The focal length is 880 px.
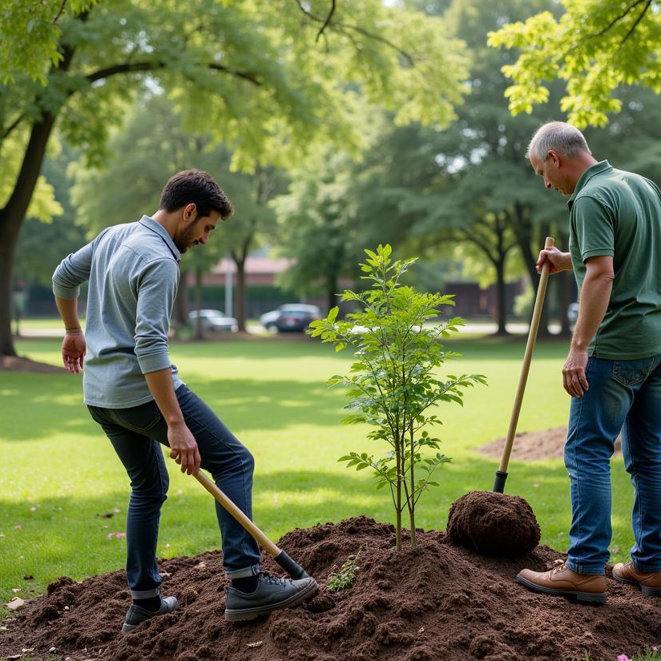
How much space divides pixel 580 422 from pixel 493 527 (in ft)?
2.43

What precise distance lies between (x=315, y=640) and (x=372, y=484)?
14.0ft

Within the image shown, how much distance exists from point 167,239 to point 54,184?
51179 millimetres

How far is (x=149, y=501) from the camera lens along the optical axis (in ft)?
14.4

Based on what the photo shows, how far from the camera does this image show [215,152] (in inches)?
1618

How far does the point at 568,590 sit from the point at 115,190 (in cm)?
3563

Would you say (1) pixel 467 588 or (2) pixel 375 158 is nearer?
(1) pixel 467 588

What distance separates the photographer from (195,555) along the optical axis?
5542 mm

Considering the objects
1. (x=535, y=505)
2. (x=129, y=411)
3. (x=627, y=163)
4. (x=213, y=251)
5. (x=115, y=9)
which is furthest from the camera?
(x=213, y=251)

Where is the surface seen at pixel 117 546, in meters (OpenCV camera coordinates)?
(-1.45, 1.47, 6.05)

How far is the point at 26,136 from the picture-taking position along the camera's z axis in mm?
26676

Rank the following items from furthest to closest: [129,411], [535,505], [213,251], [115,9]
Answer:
[213,251]
[115,9]
[535,505]
[129,411]

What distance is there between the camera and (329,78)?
2147 cm

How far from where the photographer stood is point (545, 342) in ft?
111

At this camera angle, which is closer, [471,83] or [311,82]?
[311,82]

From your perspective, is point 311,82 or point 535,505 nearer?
point 535,505

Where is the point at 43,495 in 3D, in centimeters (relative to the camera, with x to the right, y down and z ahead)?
(-252, 145, 780)

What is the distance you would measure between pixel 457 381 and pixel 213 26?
57.6ft

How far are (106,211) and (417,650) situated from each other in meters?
35.8

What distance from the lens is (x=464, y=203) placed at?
31364 millimetres

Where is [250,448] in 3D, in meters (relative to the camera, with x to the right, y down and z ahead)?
(-0.94, 1.38, 10.31)

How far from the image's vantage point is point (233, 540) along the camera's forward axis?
4.10m

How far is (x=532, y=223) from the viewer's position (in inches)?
1281
